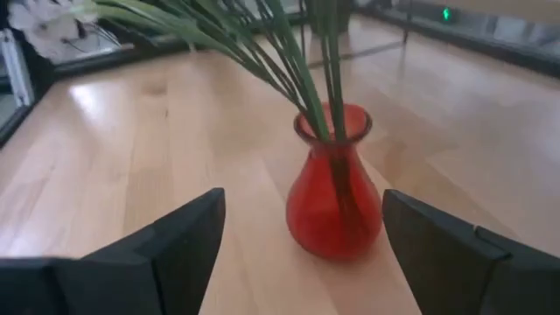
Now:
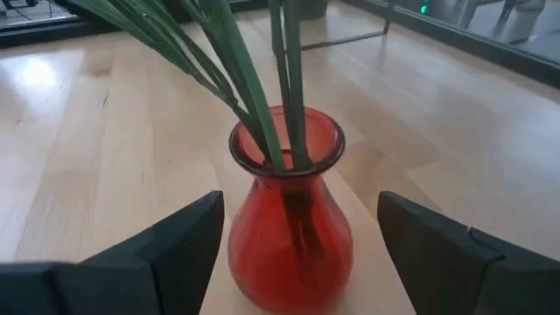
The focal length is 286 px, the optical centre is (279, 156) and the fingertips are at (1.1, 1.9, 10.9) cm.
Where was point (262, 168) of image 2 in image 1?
[316, 139]
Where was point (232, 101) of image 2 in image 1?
[294, 99]
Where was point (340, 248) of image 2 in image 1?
[371, 210]
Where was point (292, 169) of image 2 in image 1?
[335, 141]
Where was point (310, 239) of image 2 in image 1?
[351, 197]
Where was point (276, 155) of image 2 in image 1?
[325, 132]
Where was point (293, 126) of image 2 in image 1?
[336, 112]
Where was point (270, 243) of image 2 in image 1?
[320, 201]
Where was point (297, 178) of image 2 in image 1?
[339, 148]
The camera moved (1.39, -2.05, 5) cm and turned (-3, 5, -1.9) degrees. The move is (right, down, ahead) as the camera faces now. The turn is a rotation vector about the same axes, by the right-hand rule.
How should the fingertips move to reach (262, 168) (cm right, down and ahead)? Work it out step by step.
Same point in image 1: (316, 139)
Lens distortion: small
Corrected for the turn = (316, 139) rotated by (3, -5, 1.9) degrees = (292, 125)
Shift in y = 125 − 168 = -43 px
Pixels from centre = 125 − 156 = -31 px
Depth = (focal length × move down − pixels from centre × move ahead) / shift = (286 × (-2.05) − (-31) × 5) / (-43) = (-586.3 − (-155)) / (-43) = -431.3 / (-43) = 10.0 cm
Right of the camera = (x − centre x) × depth / focal length = (262 − 279) × 10.0 / 286 = -0.6 cm
Down from the camera = (y − centre y) × depth / focal length = (168 − 156) × 10.0 / 286 = 0.4 cm
Offset = (right, down, depth) − fingertips = (-0.6, 0.4, 10.0) − (1.1, 1.9, 10.9) = (-1.7, -1.5, -0.9) cm
Between the fingers? maybe
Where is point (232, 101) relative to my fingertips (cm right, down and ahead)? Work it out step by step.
Same point in image 1: (294, 99)
Lens distortion: small
Corrected for the turn = (294, 99) rotated by (3, -5, 1.9) degrees = (271, 83)
Shift in x = 271 − 232 = 39 px
Pixels from centre = 271 − 279 = -8 px
Depth = (focal length × move right − pixels from centre × move ahead) / shift = (286 × 1.39 − (-8) × 5) / 39 = (397.54 − (-40)) / 39 = 437.54 / 39 = 11.2 cm
Right of the camera = (x − centre x) × depth / focal length = (232 − 279) × 11.2 / 286 = -1.8 cm
Down from the camera = (y − centre y) × depth / focal length = (101 − 156) × 11.2 / 286 = -2.2 cm
Offset = (right, down, depth) − fingertips = (-1.8, -2.2, 11.2) − (1.1, 1.9, 10.9) = (-2.9, -4.1, 0.3) cm
Between the fingers? no
